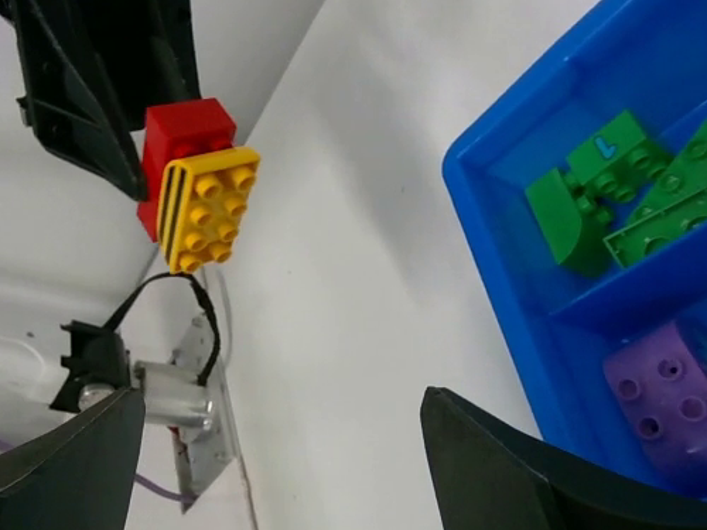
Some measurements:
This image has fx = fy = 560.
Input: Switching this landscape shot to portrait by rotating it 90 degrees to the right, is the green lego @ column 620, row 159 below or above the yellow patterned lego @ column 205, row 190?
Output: Below.
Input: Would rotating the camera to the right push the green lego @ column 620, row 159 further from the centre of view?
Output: No.
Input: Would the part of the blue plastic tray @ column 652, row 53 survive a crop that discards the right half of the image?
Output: No.
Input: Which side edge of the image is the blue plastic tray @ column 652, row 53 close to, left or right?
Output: Right.
